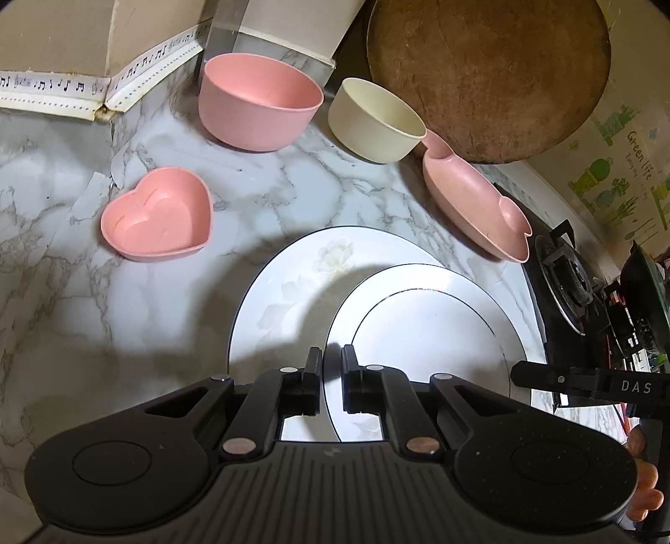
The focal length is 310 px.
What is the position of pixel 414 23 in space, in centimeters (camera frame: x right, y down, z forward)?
(9.7, -29.9, 26.7)

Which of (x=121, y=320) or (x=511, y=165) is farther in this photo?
(x=511, y=165)

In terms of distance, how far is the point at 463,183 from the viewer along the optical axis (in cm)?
41.9

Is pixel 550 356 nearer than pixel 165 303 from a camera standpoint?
No

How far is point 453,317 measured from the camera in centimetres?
21.1

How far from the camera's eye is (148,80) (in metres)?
0.17

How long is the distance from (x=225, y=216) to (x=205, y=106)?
0.10m

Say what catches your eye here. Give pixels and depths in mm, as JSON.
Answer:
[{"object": "floral plate", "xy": [289, 293], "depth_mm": 174}, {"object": "heart dish", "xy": [157, 216], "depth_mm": 183}, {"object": "black-ringed white plate", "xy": [427, 331], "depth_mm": 201}]

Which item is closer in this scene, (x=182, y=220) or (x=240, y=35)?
(x=182, y=220)

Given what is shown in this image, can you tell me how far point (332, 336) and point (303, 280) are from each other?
0.04 meters

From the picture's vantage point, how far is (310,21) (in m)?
0.29

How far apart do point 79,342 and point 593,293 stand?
0.70 m

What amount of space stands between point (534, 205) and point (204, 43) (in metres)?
0.73

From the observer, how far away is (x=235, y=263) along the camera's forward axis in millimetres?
201

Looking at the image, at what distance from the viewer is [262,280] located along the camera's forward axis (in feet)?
0.54

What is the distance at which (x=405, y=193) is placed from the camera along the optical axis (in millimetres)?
342

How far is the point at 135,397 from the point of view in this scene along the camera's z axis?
132 mm

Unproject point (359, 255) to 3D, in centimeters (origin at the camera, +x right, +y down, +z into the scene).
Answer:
(1.9, -1.6, 20.8)
